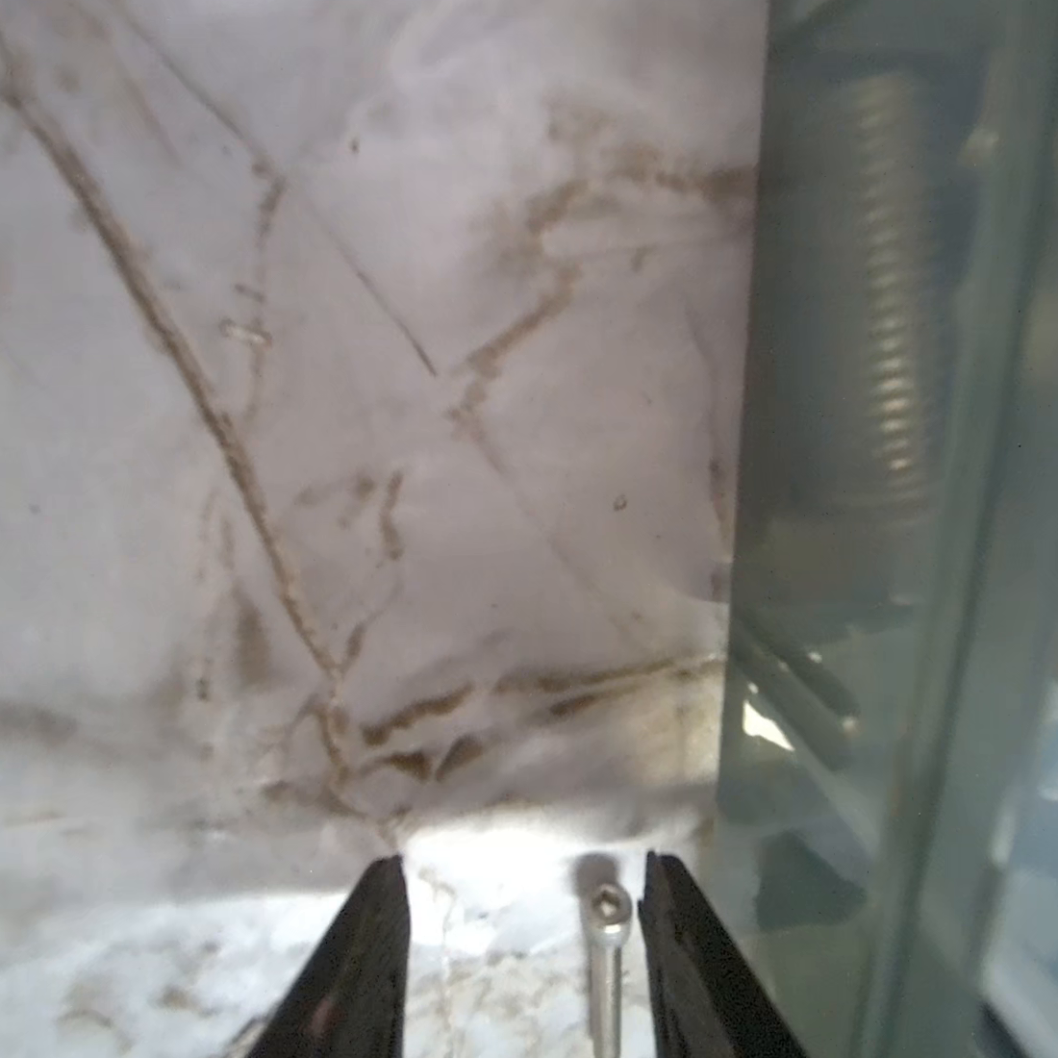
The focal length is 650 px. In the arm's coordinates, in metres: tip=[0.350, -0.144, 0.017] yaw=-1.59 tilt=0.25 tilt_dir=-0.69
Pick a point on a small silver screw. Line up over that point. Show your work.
Small silver screw: at (605, 932)
Spot straight below the gripper: (518, 854)
Error right in the image ~ 0.015 m
Error up in the image ~ -0.018 m
Image right, in the arm's axes = (cos(yaw), sin(yaw)) = (cos(-1.59), sin(-1.59)) = (-0.019, -1.000)
Image up, in the arm's axes = (-sin(yaw), cos(yaw)) = (1.000, -0.019)
Move = error right * image right + error up * image up = 0.015 * (-0.019, -1.000) + (-0.018) * (1.000, -0.019) = (-0.018, -0.015) m
Goal = tip + move = (0.350, -0.144) + (-0.018, -0.015) = (0.332, -0.159) m
Length of the move = sqrt((-0.018)**2 + (-0.015)**2) = 0.023 m
Lined up to begin with (within 0.02 m)? 0.023 >= 0.02, so no
